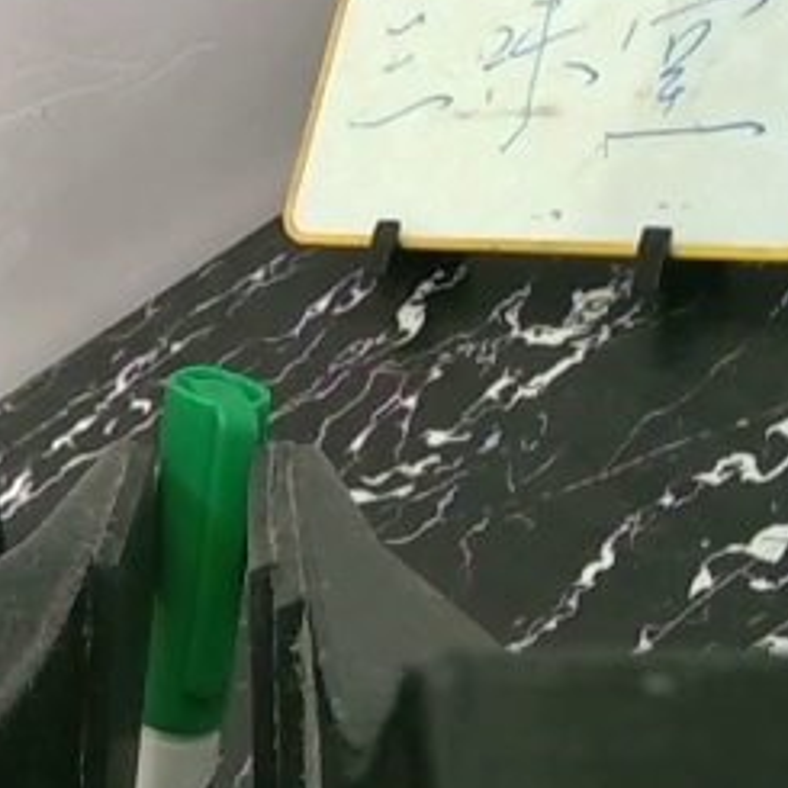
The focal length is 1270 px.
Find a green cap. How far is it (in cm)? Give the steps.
Position in the image: (213, 422)
Edges: (195, 736), (218, 367)
Size in the image = √((218 - 195)² + (736 - 367)²) = 370 px
Actual size ≈ 4.3 cm
Distance = focal length × actual size / size in the image = 1270 × 4.3 / 370 = 14.8 cm
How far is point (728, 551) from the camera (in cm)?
45.4
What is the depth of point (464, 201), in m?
0.645
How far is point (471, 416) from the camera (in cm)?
57.0
